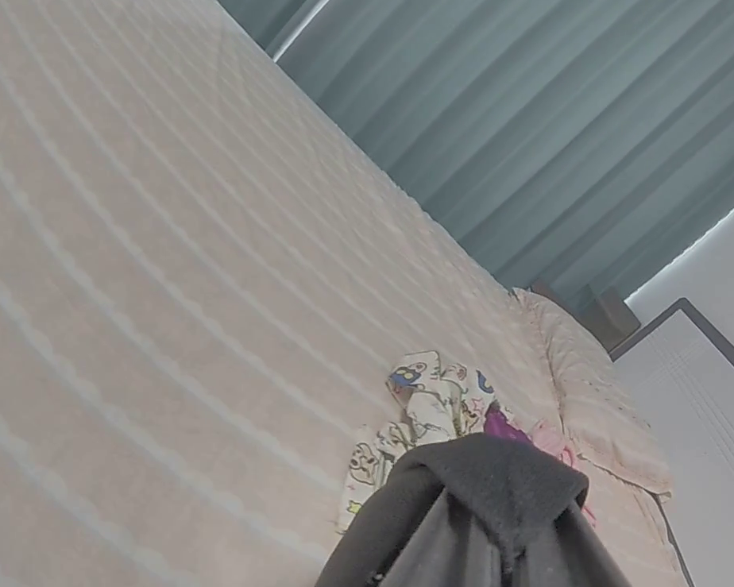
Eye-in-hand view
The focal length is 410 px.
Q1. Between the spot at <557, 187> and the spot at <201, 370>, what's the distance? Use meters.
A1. Best guess: 1.470 metres.

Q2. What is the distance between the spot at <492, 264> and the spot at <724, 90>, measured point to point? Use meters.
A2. I'd say 1.237 metres.

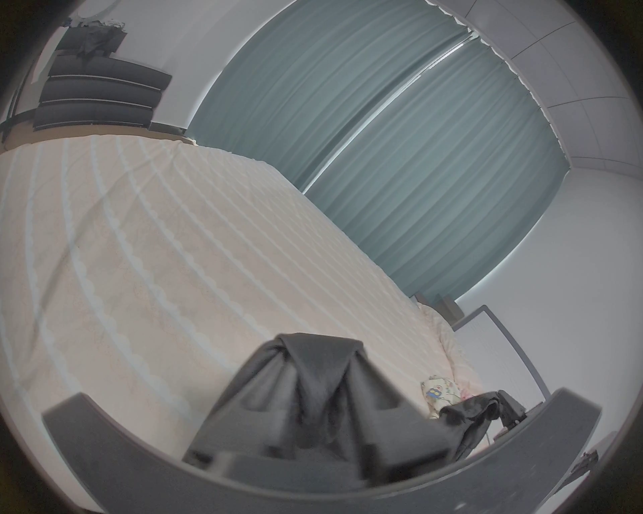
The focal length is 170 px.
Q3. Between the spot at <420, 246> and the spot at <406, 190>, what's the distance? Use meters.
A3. Best guess: 0.492 metres.

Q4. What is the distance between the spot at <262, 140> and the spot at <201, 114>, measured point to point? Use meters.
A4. I'd say 0.908 metres.

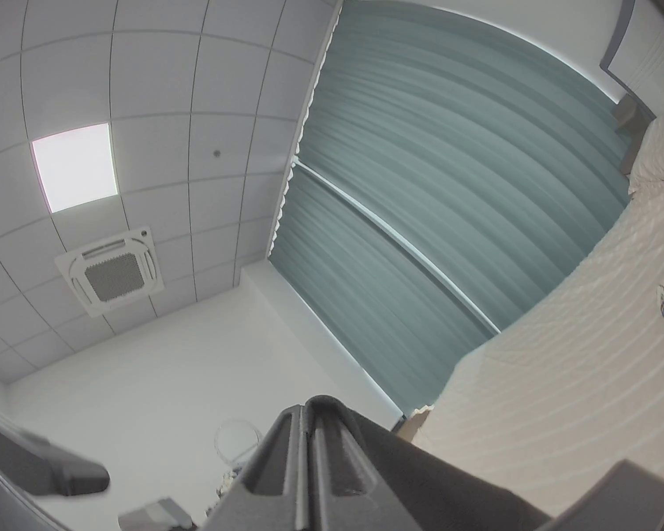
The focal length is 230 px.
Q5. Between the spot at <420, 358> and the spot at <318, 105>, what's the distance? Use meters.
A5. Best guess: 2.704 metres.

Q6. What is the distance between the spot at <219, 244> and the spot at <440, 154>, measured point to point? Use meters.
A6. I'd say 2.433 metres.

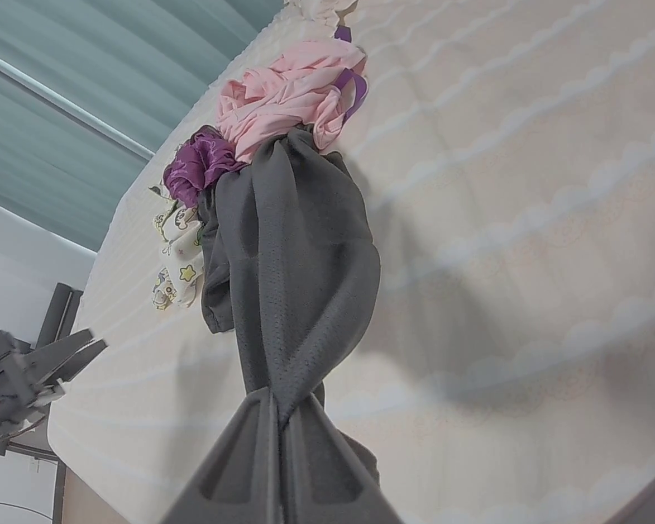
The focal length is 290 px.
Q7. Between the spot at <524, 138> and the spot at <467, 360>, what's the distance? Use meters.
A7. Best guess: 0.156 metres.

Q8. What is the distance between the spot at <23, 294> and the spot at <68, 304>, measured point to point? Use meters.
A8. I'd say 0.496 metres.

